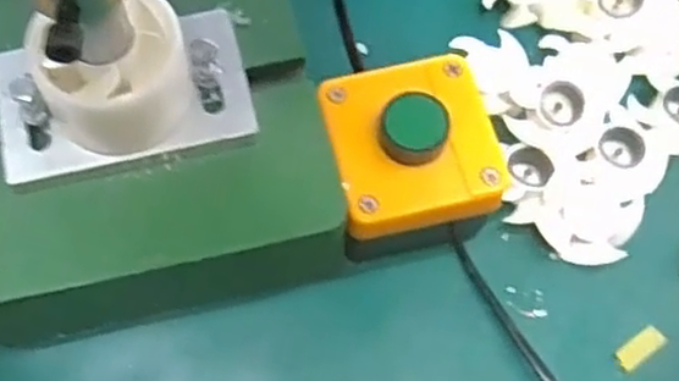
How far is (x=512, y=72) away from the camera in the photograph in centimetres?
41.1

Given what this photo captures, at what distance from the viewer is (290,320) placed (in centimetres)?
36.8

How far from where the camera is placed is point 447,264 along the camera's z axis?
38.8 cm

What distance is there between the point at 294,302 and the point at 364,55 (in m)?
0.13

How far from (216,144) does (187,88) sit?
0.083 feet

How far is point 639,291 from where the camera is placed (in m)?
0.39

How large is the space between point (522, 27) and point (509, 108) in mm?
47

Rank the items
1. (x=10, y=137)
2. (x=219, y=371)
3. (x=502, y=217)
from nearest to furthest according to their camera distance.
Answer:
(x=10, y=137)
(x=219, y=371)
(x=502, y=217)

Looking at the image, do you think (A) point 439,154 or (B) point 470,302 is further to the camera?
(B) point 470,302

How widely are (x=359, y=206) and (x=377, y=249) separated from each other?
47 millimetres

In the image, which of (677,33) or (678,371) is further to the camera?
(677,33)

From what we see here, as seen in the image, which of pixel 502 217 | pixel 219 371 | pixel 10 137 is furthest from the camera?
pixel 502 217

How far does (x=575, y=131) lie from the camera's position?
40.0cm

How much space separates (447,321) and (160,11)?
0.602ft

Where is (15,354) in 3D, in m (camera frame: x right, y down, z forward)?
(-0.143, 0.072, 0.361)

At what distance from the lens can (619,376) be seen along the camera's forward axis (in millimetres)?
371

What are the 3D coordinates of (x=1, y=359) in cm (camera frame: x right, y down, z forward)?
(-14.8, 7.4, 35.8)

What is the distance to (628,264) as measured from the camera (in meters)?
0.39

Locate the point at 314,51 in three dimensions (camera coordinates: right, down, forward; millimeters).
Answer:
(-11, -61, 370)

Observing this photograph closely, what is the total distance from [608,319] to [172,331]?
0.19 meters

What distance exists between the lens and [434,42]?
1.415ft

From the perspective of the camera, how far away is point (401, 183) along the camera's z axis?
34.2 centimetres

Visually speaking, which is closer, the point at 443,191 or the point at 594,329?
the point at 443,191
